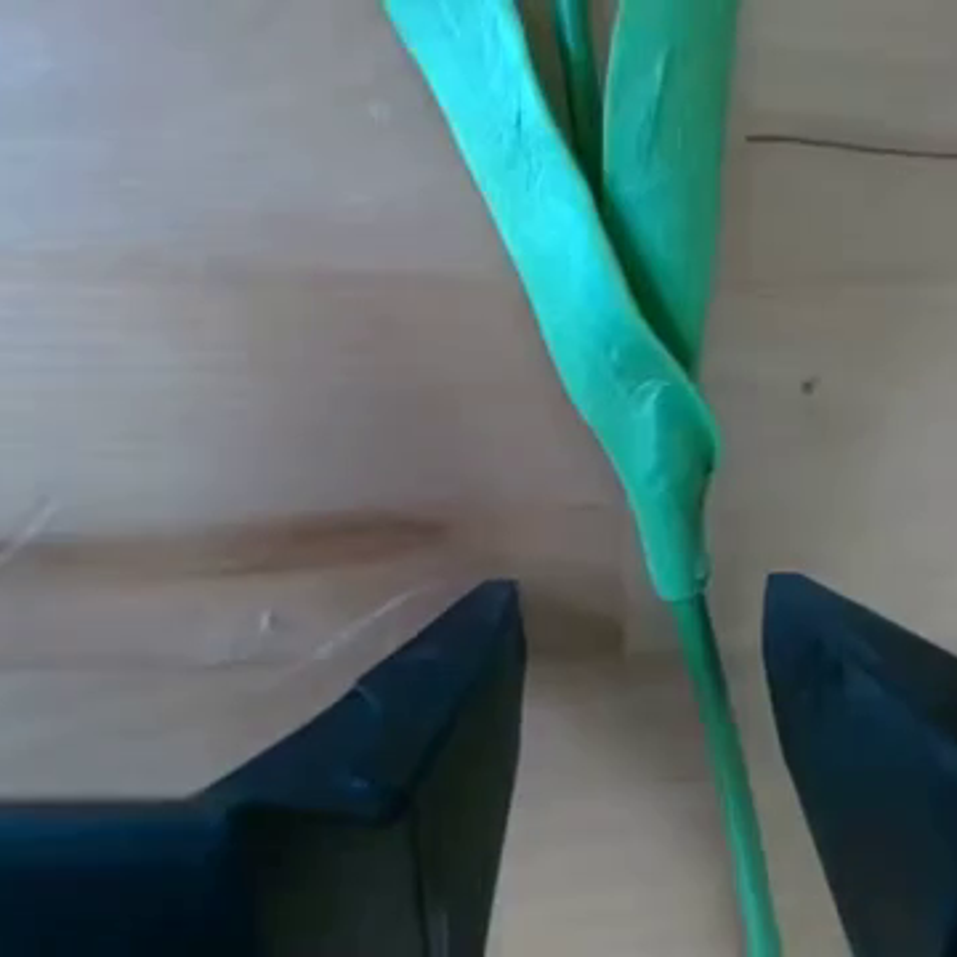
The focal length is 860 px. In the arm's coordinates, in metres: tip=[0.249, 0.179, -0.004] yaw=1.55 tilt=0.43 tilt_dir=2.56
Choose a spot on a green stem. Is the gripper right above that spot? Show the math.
Green stem: pixel (713, 719)
Going straight down, the gripper lands at: (610, 610)
Gap right in the image ≈ 0.015 m
Gap up in the image ≈ -0.015 m
Image right, in the arm's axes = (cos(yaw), sin(yaw)) = (cos(1.55), sin(1.55)) = (0.021, 1.000)
Image up, in the arm's axes = (-sin(yaw), cos(yaw)) = (-1.000, 0.021)
Move = gap right × image right + gap up × image up = 0.015 × (0.021, 1.000) + (-0.015) × (-1.000, 0.021) = (0.015, 0.015) m
Target = tip + move = (0.249, 0.179) + (0.015, 0.015) = (0.264, 0.194) m
Distance to move = √(0.015² + 0.015²) = 0.021 m
Lined up (within 0.02 m)? 0.021 ≥ 0.02, so no
